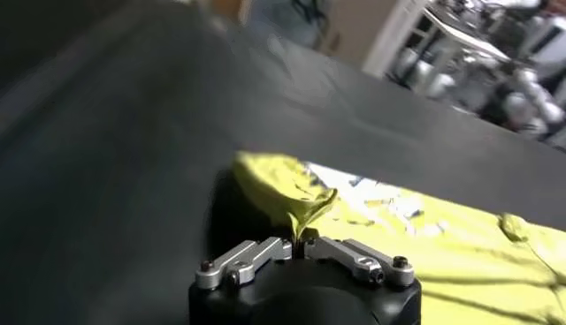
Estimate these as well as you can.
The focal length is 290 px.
**Where along the depth axis is the surface at (351, 218), counting from the camera? I need it in centimetres.**
29.4 centimeters

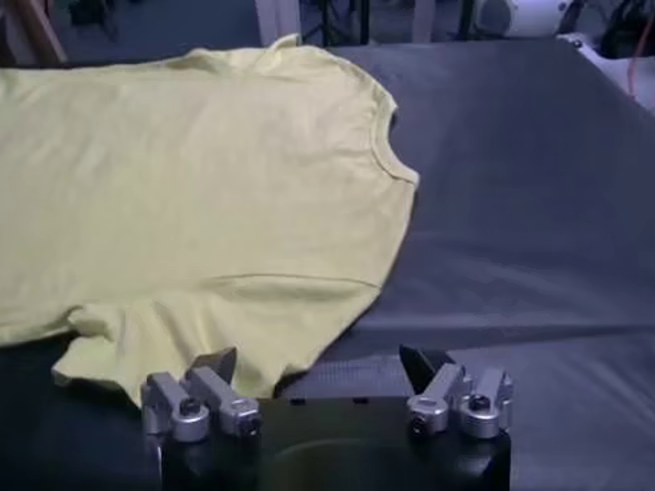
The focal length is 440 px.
**Where along the depth axis is the surface at (490, 122), counting from the camera? I need it in centimetres.**
43.7 centimeters

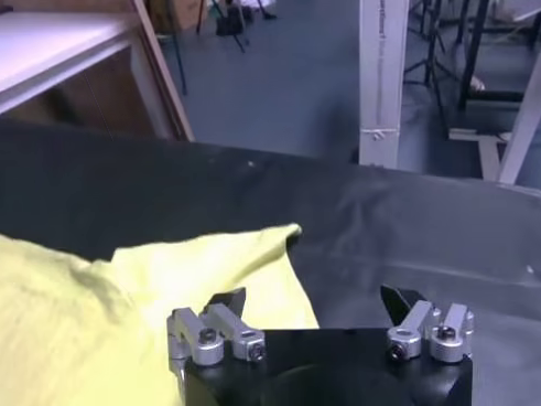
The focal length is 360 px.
**Where along the depth axis is the surface at (360, 190), counting from the camera? I need it in centimetres.**
35.8 centimeters

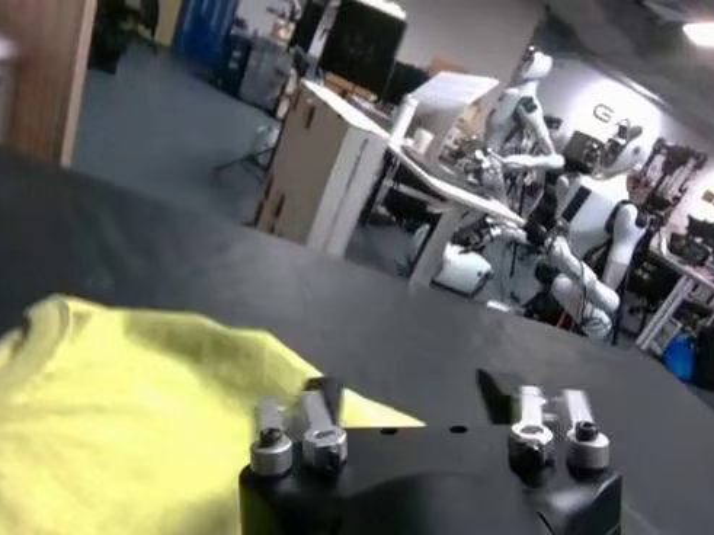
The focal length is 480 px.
**Where along the depth axis is the surface at (410, 163), counting from the camera? I need it in centimetres.**
157.9 centimeters

